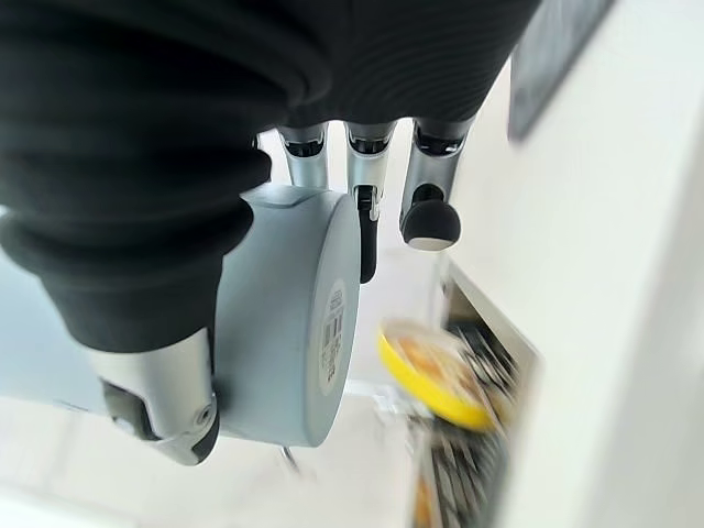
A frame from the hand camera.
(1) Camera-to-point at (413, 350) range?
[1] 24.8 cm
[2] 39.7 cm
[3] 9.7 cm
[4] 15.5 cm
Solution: 2
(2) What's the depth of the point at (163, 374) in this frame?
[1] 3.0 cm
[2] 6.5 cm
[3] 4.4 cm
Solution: 2
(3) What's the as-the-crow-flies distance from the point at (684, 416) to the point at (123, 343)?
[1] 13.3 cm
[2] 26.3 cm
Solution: 2
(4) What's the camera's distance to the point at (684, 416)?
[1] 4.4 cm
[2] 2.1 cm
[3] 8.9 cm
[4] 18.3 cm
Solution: 4
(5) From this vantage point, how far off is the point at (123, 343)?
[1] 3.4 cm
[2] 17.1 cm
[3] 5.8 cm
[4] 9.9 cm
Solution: 3
